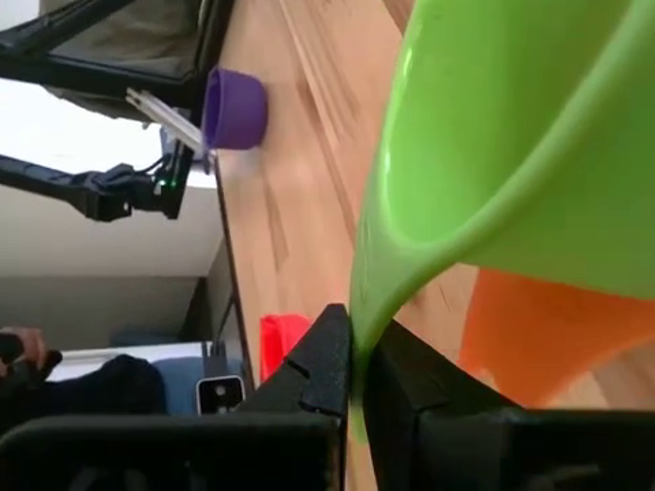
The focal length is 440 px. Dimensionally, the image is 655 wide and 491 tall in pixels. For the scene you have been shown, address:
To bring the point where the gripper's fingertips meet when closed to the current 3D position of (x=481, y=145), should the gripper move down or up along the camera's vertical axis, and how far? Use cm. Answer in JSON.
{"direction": "up", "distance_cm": 4.3}

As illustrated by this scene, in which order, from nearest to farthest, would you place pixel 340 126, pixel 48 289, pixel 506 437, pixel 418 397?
1. pixel 506 437
2. pixel 418 397
3. pixel 340 126
4. pixel 48 289

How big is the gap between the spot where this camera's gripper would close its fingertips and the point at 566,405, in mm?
93

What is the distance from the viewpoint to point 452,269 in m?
0.20

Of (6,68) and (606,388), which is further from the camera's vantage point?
(6,68)

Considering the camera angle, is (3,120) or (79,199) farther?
(3,120)

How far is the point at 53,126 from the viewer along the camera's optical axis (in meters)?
2.65

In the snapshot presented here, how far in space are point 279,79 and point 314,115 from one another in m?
0.09

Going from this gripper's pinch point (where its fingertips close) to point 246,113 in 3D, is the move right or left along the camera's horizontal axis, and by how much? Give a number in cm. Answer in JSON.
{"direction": "left", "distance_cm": 8.0}

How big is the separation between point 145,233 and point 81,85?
2.95m

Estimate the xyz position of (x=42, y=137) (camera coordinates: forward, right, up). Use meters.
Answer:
(2.644, -1.753, 0.668)

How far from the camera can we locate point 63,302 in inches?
140.57

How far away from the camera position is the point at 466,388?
6.6 cm

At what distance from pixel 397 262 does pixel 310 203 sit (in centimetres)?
25.3

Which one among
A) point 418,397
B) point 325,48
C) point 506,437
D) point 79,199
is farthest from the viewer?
point 79,199

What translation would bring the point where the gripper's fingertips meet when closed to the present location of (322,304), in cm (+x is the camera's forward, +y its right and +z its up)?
(19.9, -1.0, -2.2)

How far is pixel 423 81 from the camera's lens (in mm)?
111

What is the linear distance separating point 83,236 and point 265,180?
3.23 meters

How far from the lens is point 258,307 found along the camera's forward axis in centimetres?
42.4

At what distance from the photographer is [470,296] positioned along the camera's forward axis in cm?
19.1

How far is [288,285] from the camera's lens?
0.36 meters

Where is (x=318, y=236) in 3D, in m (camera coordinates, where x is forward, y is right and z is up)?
(0.318, -0.007, 0.006)

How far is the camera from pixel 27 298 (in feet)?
11.17

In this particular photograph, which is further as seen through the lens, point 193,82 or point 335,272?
point 193,82

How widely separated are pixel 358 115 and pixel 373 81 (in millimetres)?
23

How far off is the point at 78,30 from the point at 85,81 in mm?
66

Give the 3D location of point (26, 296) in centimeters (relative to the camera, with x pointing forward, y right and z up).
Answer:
(338.7, -238.1, -40.5)
